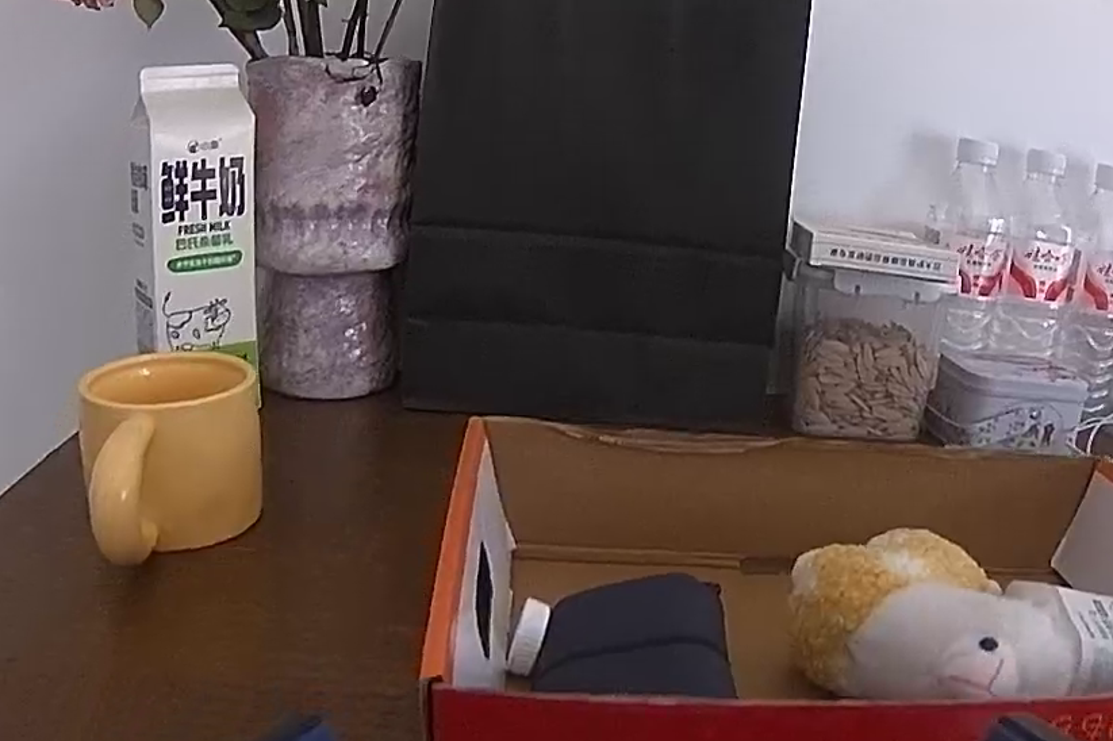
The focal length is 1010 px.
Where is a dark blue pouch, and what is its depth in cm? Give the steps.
Pixel: (641, 641)
Edge pixels: (547, 631), (725, 637)
Apparent span = √((725 − 547)² + (637 − 631)²) = 178 px
Real span ≈ 6.6 cm
Distance from the camera = focal length × real span ÷ apparent span = 1010 × 6.6 ÷ 178 = 37.4 cm
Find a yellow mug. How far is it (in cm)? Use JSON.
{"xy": [175, 452], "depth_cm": 42.9}
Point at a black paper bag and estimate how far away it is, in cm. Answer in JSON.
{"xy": [614, 181], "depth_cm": 64.1}
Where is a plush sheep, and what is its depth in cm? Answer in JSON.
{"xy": [918, 634], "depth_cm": 33.8}
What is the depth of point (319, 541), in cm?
47.7
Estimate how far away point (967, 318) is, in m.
0.746
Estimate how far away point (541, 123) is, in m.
0.627
